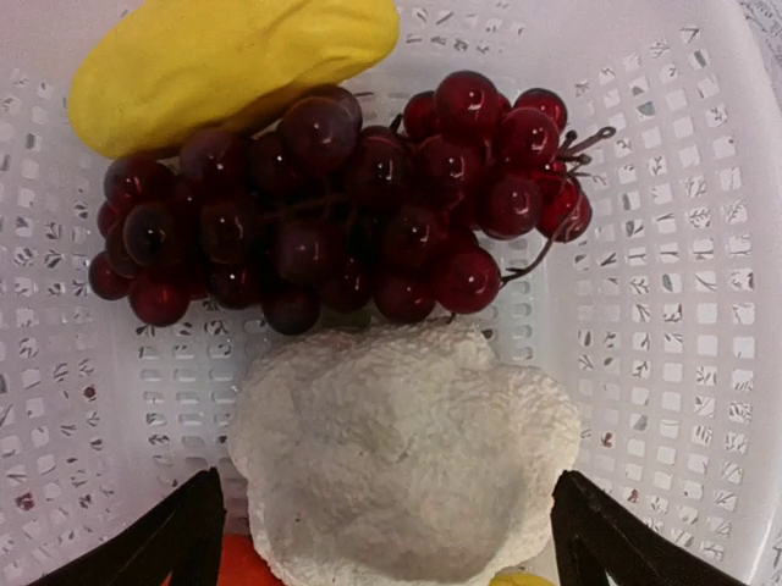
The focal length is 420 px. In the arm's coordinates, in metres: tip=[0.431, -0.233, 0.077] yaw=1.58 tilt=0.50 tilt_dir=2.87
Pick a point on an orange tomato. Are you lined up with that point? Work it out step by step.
Orange tomato: pixel (242, 568)
Where the gripper would land: (388, 498)
Offset right in the picture ≈ -0.047 m
Offset up in the picture ≈ -0.046 m
Picture right, in the arm's axes = (cos(yaw), sin(yaw)) = (cos(1.58), sin(1.58)) = (-0.009, 1.000)
Picture up, in the arm's axes = (-sin(yaw), cos(yaw)) = (-1.000, -0.009)
Move = offset right × picture right + offset up × picture up = -0.047 × (-0.009, 1.000) + (-0.046) × (-1.000, -0.009) = (0.046, -0.047) m
New position = tip + move = (0.431, -0.233) + (0.046, -0.047) = (0.477, -0.280) m
Distance to move = √(0.046² + (-0.047)²) = 0.066 m
Lined up (within 0.02 m)? 0.066 ≥ 0.02, so no
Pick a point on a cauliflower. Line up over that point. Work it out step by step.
Cauliflower: pixel (403, 457)
Where the gripper would land: (388, 498)
Offset right in the picture ≈ 0.004 m
Offset up in the picture ≈ 0.010 m
Picture right, in the arm's axes = (cos(yaw), sin(yaw)) = (cos(1.58), sin(1.58)) = (-0.009, 1.000)
Picture up, in the arm's axes = (-sin(yaw), cos(yaw)) = (-1.000, -0.009)
Move = offset right × picture right + offset up × picture up = 0.004 × (-0.009, 1.000) + 0.010 × (-1.000, -0.009) = (-0.010, 0.004) m
New position = tip + move = (0.431, -0.233) + (-0.010, 0.004) = (0.421, -0.229) m
Distance to move = √((-0.010)² + 0.004²) = 0.011 m
Lined up to begin with (within 0.02 m)? 0.011 < 0.02, so yes
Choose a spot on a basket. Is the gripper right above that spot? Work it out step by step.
Basket: pixel (137, 409)
Where the gripper would land: (388, 498)
Offset right in the picture ≈ -0.100 m
Offset up in the picture ≈ 0.002 m
Picture right, in the arm's axes = (cos(yaw), sin(yaw)) = (cos(1.58), sin(1.58)) = (-0.009, 1.000)
Picture up, in the arm's axes = (-sin(yaw), cos(yaw)) = (-1.000, -0.009)
Move = offset right × picture right + offset up × picture up = -0.100 × (-0.009, 1.000) + 0.002 × (-1.000, -0.009) = (-0.001, -0.100) m
New position = tip + move = (0.431, -0.233) + (-0.001, -0.100) = (0.430, -0.333) m
Distance to move = √((-0.001)² + (-0.100)²) = 0.100 m
Lined up (within 0.02 m)? 0.100 ≥ 0.02, so no
